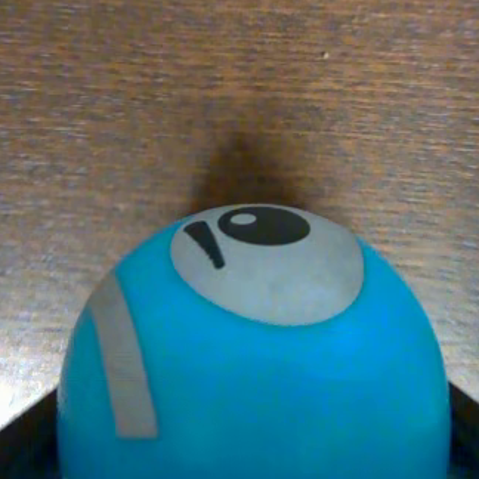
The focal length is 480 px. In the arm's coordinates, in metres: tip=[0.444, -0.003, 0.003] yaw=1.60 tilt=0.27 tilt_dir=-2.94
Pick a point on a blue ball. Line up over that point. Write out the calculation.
Blue ball: at (255, 365)
Going straight down, the gripper lands at: (257, 353)
Offset right in the image ≈ 0.002 m
Offset up in the image ≈ 0.021 m (as if seen from straight overhead; perspective puts the point's pixel below the landing spot)
Image right, in the arm's axes = (cos(yaw), sin(yaw)) = (cos(1.60), sin(1.60)) = (-0.029, 1.000)
Image up, in the arm's axes = (-sin(yaw), cos(yaw)) = (-1.000, -0.029)
Move = offset right * image right + offset up * image up = 0.002 * (-0.029, 1.000) + 0.021 * (-1.000, -0.029) = (-0.021, 0.001) m
New position = tip + move = (0.444, -0.003) + (-0.021, 0.001) = (0.423, -0.002) m
Length of the move = sqrt((-0.021)^2 + 0.001^2) = 0.021 m
Lined up before moving (within 0.02 m)? 0.021 >= 0.02, so no
